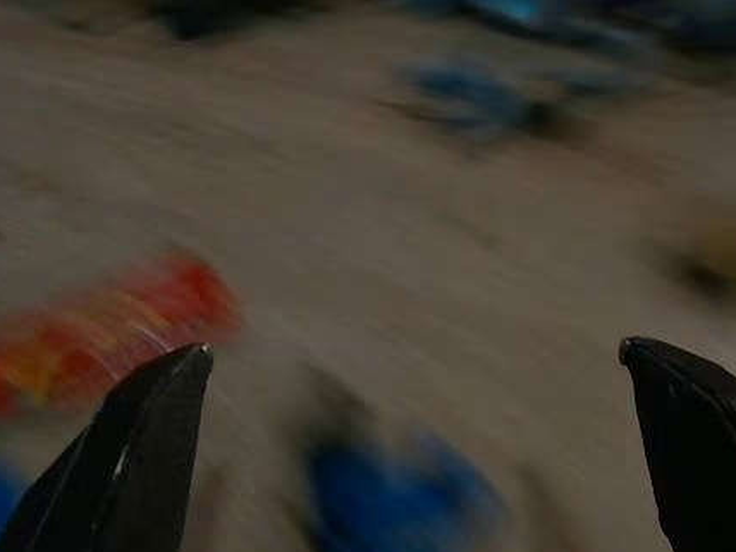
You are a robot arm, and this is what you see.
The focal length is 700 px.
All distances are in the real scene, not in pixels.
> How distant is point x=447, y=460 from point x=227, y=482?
48 mm
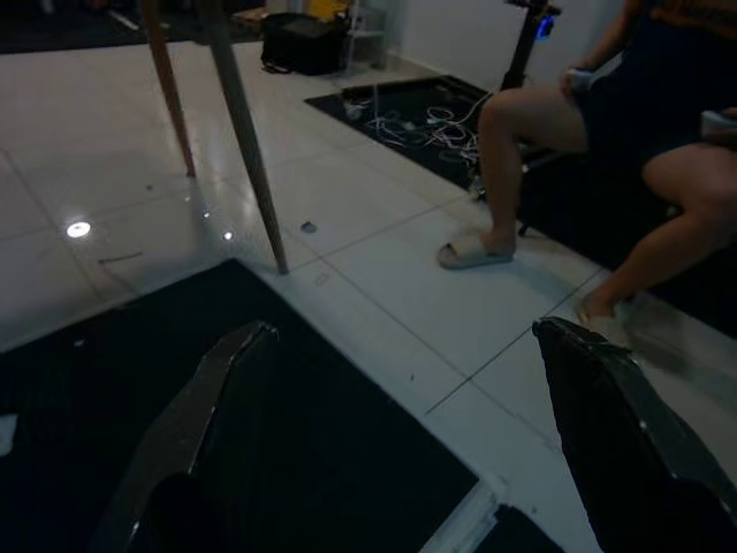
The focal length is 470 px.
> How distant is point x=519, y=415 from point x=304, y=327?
492 mm
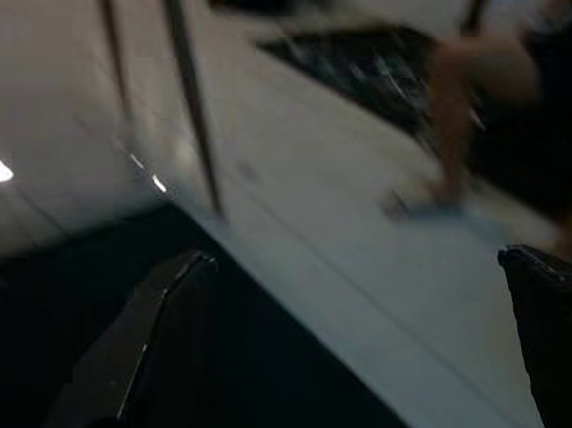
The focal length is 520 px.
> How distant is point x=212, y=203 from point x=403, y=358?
545 mm
